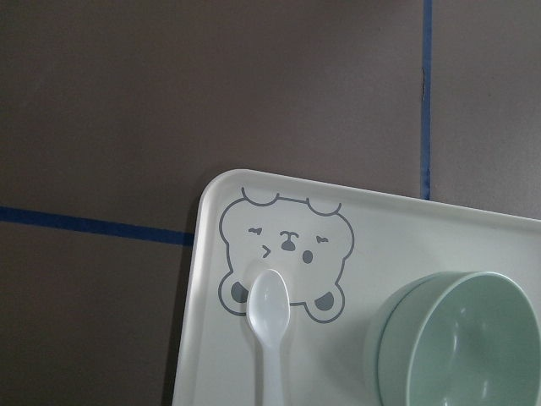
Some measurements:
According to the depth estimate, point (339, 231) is 32.6 centimetres from the camera.
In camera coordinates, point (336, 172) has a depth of 33.7 centimetres.
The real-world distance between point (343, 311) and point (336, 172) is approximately 11.6 centimetres.
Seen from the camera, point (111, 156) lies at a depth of 29.4 centimetres.
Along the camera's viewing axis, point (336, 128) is 34.5 centimetres out.
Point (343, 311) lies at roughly 31.4 centimetres from the camera.
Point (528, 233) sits 37.5 centimetres from the camera.
